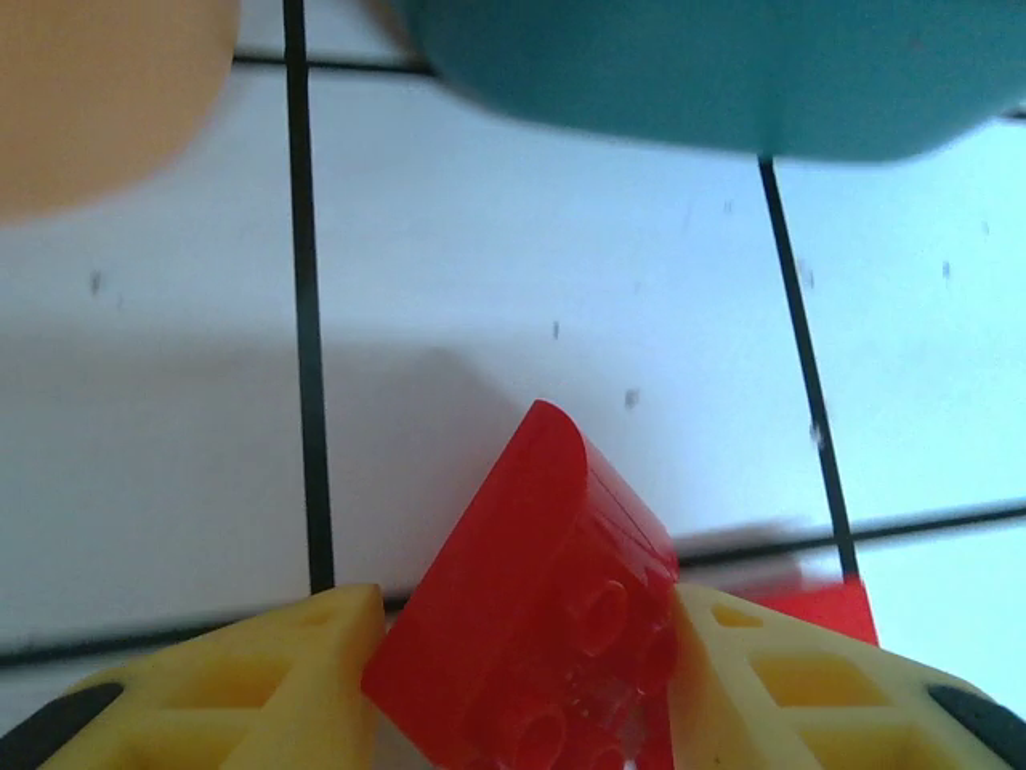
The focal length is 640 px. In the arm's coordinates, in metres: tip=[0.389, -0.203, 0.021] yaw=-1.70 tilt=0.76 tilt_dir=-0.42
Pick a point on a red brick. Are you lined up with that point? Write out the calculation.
Red brick: at (537, 610)
Where the gripper would land if lowered vertically: (519, 619)
Offset right in the image ≈ -0.004 m
Offset up in the image ≈ 0.002 m
Image right, in the arm's axes = (cos(yaw), sin(yaw)) = (cos(-1.70), sin(-1.70)) = (-0.129, -0.992)
Image up, in the arm's axes = (-sin(yaw), cos(yaw)) = (0.992, -0.129)
Move = offset right × image right + offset up × image up = -0.004 × (-0.129, -0.992) + 0.002 × (0.992, -0.129) = (0.003, 0.004) m
Target = tip + move = (0.389, -0.203) + (0.003, 0.004) = (0.392, -0.199) m
Length of the move = √(0.003² + 0.004²) = 0.005 m
Lined up (within 0.02 m)? 0.005 < 0.02, so yes
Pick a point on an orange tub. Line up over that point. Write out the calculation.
Orange tub: at (96, 98)
Where the gripper would land if lowered vertically: (519, 619)
Offset right in the image ≈ -0.070 m
Offset up in the image ≈ 0.081 m
Image right, in the arm's axes = (cos(yaw), sin(yaw)) = (cos(-1.70), sin(-1.70)) = (-0.129, -0.992)
Image up, in the arm's axes = (-sin(yaw), cos(yaw)) = (0.992, -0.129)
Move = offset right × image right + offset up × image up = -0.070 × (-0.129, -0.992) + 0.081 × (0.992, -0.129) = (0.089, 0.059) m
Target = tip + move = (0.389, -0.203) + (0.089, 0.059) = (0.478, -0.144) m
Length of the move = √(0.089² + 0.059²) = 0.107 m
Lined up before the move (within 0.02 m)? 0.107 ≥ 0.02, so no
